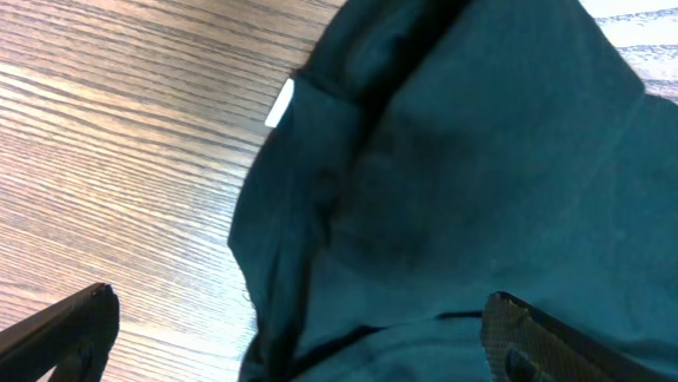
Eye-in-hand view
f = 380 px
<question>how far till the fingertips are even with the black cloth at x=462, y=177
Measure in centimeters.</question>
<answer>9.1 centimeters.</answer>
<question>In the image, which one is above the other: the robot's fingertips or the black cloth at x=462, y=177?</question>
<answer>In the image, the black cloth at x=462, y=177 is above the robot's fingertips.</answer>
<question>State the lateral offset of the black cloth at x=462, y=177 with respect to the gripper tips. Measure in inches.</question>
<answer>Best guess: 3.0 inches to the right.</answer>
